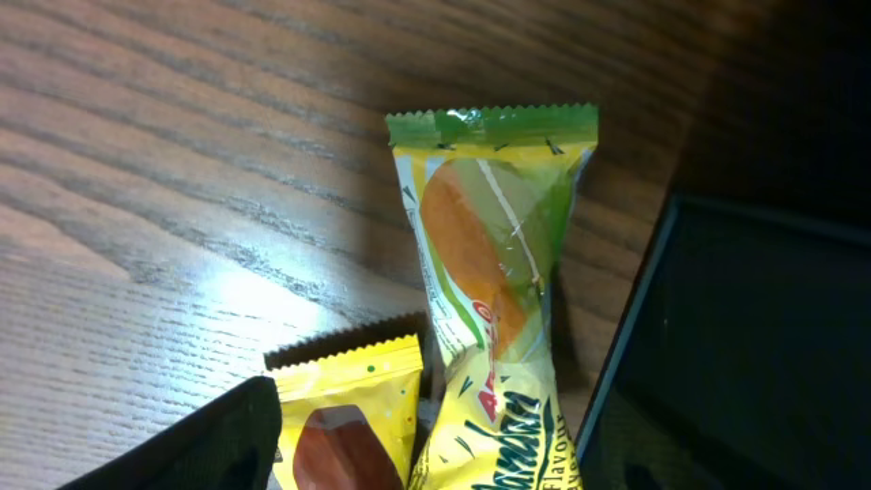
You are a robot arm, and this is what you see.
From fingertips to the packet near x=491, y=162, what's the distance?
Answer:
~6 centimeters.
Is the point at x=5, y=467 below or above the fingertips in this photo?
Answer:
Below.
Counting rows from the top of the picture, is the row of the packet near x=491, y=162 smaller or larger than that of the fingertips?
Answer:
Smaller.
